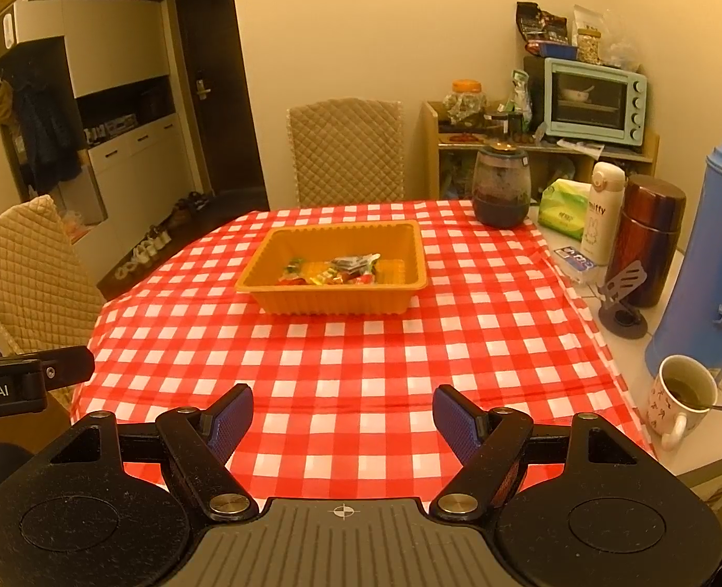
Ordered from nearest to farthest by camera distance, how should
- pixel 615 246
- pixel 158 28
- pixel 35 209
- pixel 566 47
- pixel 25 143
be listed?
1. pixel 615 246
2. pixel 35 209
3. pixel 566 47
4. pixel 25 143
5. pixel 158 28

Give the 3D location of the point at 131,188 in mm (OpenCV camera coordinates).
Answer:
(-1622, -754, 2357)

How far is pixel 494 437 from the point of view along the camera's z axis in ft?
0.26

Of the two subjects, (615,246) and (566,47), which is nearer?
(615,246)

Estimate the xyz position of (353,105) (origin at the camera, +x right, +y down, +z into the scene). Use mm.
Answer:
(-21, -691, 1315)

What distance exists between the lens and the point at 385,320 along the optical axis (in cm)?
55.7

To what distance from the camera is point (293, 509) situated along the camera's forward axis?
56mm

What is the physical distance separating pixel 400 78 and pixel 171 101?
2.40 metres

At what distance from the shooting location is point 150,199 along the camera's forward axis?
2597 mm

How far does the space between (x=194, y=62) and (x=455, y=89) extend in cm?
261.6

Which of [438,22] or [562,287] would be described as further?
[438,22]

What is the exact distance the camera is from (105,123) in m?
2.16

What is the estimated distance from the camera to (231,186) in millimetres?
3402

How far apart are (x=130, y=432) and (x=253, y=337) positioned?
48.0 cm

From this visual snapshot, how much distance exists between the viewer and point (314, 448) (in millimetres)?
388

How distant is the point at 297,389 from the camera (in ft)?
1.51

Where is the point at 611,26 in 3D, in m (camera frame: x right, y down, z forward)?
(0.967, -1.010, 0.979)

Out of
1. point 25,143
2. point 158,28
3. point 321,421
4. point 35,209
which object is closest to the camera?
point 321,421

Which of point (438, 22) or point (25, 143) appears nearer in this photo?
point (438, 22)

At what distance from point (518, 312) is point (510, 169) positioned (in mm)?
318

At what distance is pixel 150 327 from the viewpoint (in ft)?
1.92

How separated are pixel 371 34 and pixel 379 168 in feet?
1.91

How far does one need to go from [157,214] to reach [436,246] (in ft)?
8.75
